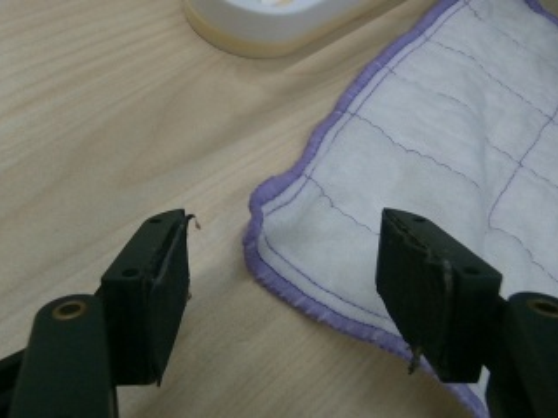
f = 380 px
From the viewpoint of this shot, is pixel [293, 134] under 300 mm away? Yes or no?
yes

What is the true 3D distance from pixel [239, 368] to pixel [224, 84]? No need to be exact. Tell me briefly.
Measured in 3D, the distance from pixel [239, 368] to pixel [224, 84] is 119 mm.

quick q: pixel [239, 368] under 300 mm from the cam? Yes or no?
yes

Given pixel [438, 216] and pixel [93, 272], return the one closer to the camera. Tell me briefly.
Of pixel [438, 216] and pixel [93, 272], the lower depth value goes to pixel [93, 272].

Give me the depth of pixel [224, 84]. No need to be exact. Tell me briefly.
Pixel [224, 84] lies at roughly 169 mm from the camera.

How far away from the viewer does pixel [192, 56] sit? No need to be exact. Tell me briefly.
The z-distance from the camera to pixel [192, 56] is 173 mm.

